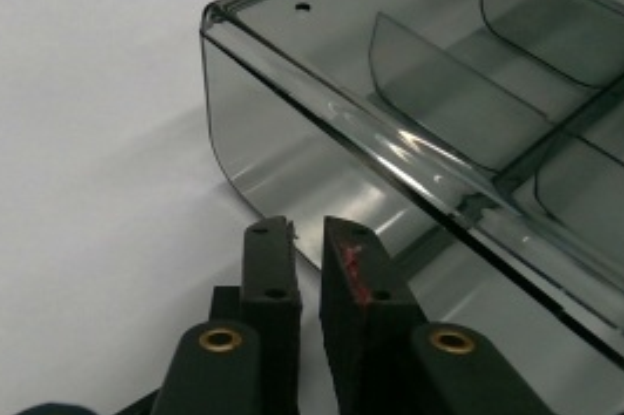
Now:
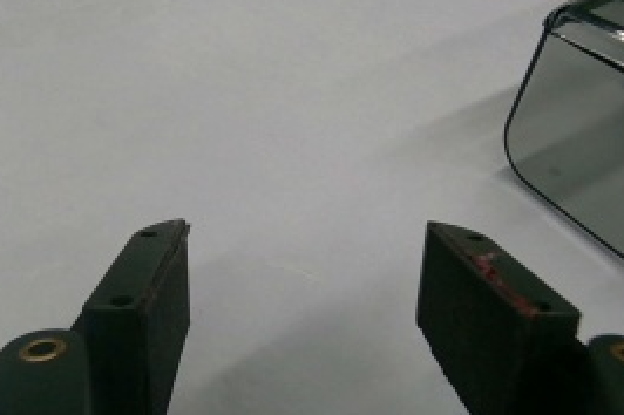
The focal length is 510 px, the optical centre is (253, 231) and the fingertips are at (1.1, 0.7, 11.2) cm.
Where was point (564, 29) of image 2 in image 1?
[215, 31]
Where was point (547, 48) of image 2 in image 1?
[209, 52]
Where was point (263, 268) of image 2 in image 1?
out of view
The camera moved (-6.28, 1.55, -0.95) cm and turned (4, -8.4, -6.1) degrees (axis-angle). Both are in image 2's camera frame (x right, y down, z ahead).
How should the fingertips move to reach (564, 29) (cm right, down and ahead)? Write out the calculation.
In image 1: (215, 31)
Lens distortion: small
With the camera's turn undone = (215, 31) rotated by (-4, 8.4, 6.1) degrees = (309, 72)
Parallax in x = 309 - 564 = -255 px
Pixels from centre = 309 - 253 = 56 px
Depth = (focal length × move right - pixels from centre × move ahead) / parallax = (510 × (-6.28) - 56 × (-0.95)) / (-255) = (-3202.8 - (-53.2)) / (-255) = -3149.6 / (-255) = 12.4 cm
Right of the camera ≈ 7.7 cm
Down from the camera ≈ -5.0 cm
From the fingertips = (right, down, depth) - fingertips = (7.7, -5.0, 12.4) - (1.1, 0.7, 11.2) = (6.6, -5.7, 1.2) cm
Is that point where the fingertips would close? no
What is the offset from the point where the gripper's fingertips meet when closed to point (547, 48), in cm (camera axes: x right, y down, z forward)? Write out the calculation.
In image 1: (209, 52)
Lens distortion: small
With the camera's turn undone = (209, 52) rotated by (-4, 8.4, 6.1) degrees = (301, 91)
Parallax in x = 301 - 547 = -246 px
Pixels from centre = 301 - 253 = 48 px
Depth = (focal length × move right - pixels from centre × move ahead) / parallax = (510 × (-6.28) - 48 × (-0.95)) / (-246) = (-3202.8 - (-45.6)) / (-246) = -3157.2 / (-246) = 12.8 cm
Right of the camera ≈ 7.5 cm
Down from the camera ≈ -4.7 cm
From the fingertips = (right, down, depth) - fingertips = (7.5, -4.7, 12.8) - (1.1, 0.7, 11.2) = (6.4, -5.4, 1.6) cm
Is that point where the fingertips would close? no
